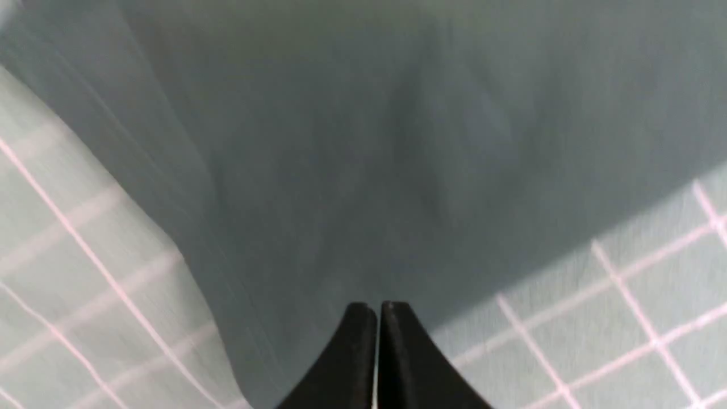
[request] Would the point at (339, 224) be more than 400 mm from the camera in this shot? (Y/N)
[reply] N
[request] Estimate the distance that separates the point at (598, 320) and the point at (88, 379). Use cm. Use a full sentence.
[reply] A straight line from the point at (598, 320) to the point at (88, 379) would be 24 cm long.
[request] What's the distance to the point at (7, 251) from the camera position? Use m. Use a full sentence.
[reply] Looking through the camera, the point at (7, 251) is about 0.24 m away.
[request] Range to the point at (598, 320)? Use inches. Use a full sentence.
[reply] Looking through the camera, the point at (598, 320) is about 9 in away.
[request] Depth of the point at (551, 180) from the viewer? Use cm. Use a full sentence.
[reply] From the viewpoint of this photo, the point at (551, 180) is 22 cm away.
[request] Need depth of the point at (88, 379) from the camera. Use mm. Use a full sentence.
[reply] Looking through the camera, the point at (88, 379) is about 252 mm away.
